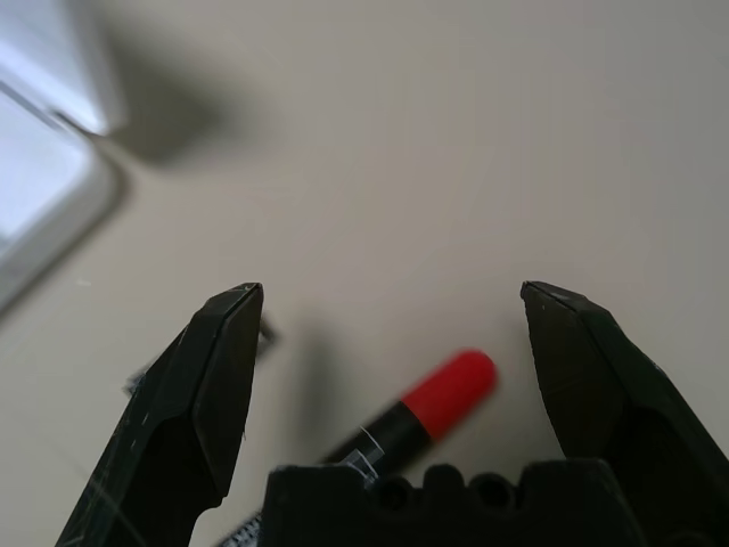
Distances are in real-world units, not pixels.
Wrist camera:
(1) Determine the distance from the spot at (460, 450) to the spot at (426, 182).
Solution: 9.6 cm.
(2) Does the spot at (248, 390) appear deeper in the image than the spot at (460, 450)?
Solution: No.
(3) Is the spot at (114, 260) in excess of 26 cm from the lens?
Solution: No.
